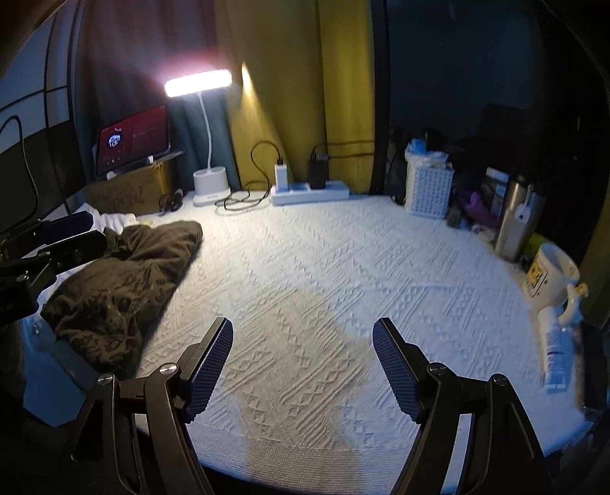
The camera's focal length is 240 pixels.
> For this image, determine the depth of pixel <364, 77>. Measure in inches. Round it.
14 inches
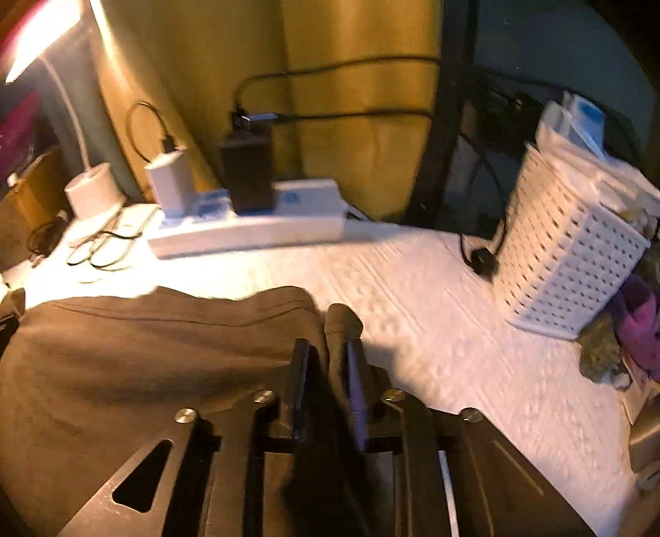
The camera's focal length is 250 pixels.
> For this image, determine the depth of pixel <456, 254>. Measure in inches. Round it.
8 inches
